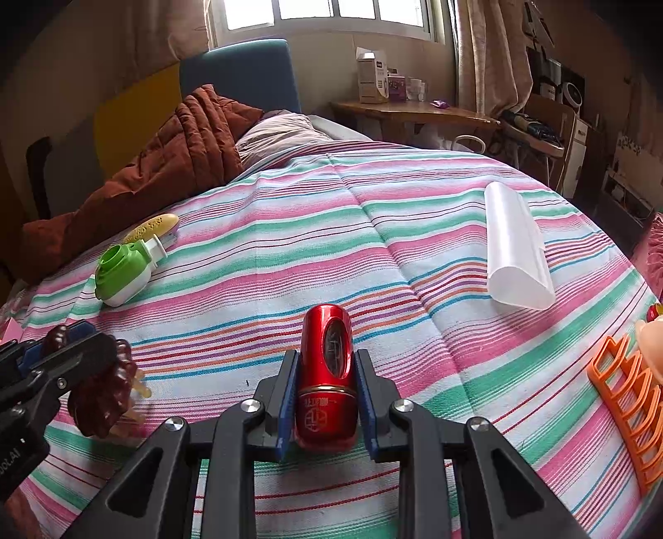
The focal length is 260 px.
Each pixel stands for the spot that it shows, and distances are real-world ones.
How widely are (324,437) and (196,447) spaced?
1.88 inches

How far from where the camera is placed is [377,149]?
0.351 meters

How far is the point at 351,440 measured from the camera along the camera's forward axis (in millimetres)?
89

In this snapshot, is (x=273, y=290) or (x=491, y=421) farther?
(x=273, y=290)

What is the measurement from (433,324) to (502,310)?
5.2cm

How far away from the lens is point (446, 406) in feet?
0.328

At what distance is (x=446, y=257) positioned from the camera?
0.558 ft

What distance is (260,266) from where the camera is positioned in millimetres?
185

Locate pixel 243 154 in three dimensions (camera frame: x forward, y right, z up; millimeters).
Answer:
(383, -143, 237)

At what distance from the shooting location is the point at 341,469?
0.089 meters

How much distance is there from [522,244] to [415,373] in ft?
0.396

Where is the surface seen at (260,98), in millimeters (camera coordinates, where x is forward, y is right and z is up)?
(627, -207, 614)

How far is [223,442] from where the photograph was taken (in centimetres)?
5.9

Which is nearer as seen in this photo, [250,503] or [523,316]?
[250,503]

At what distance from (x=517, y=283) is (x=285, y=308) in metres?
0.148

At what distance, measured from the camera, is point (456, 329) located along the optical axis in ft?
0.423

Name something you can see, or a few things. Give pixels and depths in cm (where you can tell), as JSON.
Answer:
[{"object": "orange plastic rack", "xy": [625, 398]}, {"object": "white translucent tube", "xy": [516, 257], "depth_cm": 12.7}, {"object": "red metal canister", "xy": [327, 373], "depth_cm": 9.9}]

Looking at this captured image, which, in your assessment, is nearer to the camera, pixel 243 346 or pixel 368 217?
pixel 243 346
